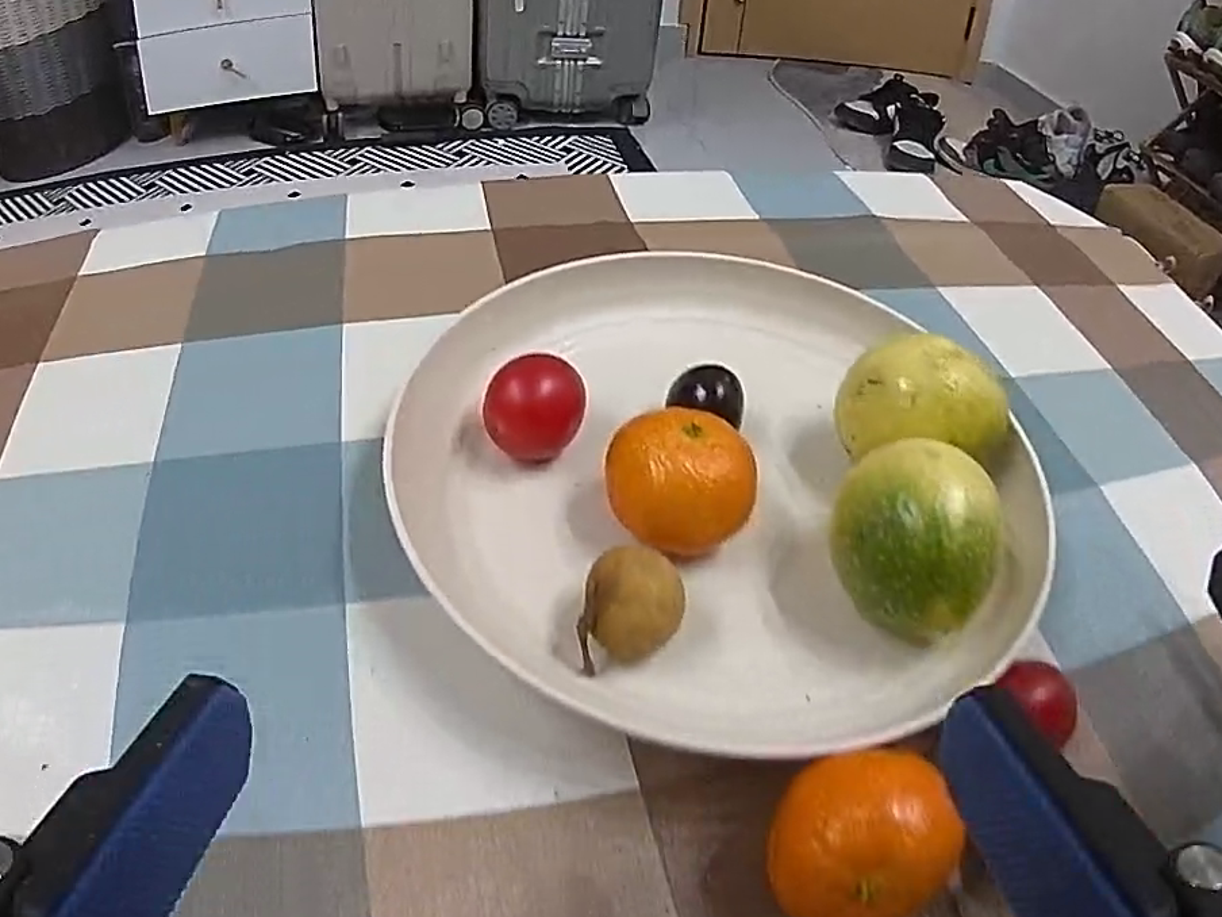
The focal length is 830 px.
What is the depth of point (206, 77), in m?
1.395
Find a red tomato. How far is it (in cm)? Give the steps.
Position in the image: (533, 405)
Opposite edges: (496, 450), (570, 363)
Size in pixels = √((570 − 496)² + (450 − 363)²) = 114 px
Real size ≈ 3.3 cm
Depth = focal length × real size ÷ size in pixels = 830 × 3.3 ÷ 114 = 24.0 cm
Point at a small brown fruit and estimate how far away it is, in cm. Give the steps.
Position in the image: (634, 601)
Opposite edges: (631, 544), (631, 666)
Size in pixels = 666 − 544 = 122 px
Real size ≈ 3.0 cm
Depth = focal length × real size ÷ size in pixels = 830 × 3.0 ÷ 122 = 20.4 cm
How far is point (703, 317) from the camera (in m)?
0.309
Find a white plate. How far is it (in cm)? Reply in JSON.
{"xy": [483, 530], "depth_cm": 23.6}
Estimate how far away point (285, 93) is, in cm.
146.6
